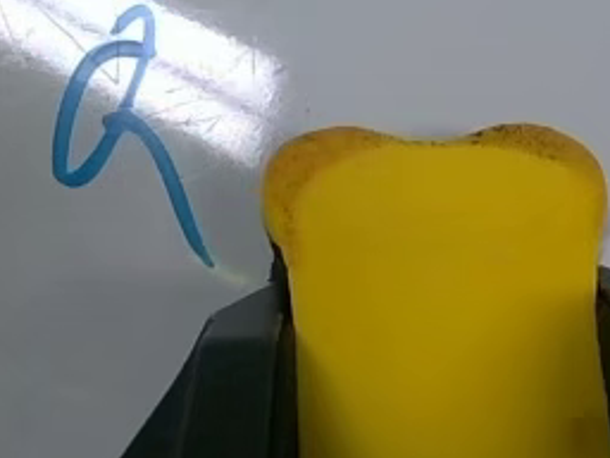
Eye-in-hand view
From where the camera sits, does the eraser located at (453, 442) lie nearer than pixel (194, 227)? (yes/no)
Yes
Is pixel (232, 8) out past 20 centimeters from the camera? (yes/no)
No
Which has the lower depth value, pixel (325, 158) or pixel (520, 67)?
pixel (325, 158)
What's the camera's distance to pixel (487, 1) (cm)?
11.9
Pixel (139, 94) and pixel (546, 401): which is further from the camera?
pixel (139, 94)
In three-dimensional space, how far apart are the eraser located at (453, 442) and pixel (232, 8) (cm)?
6.5
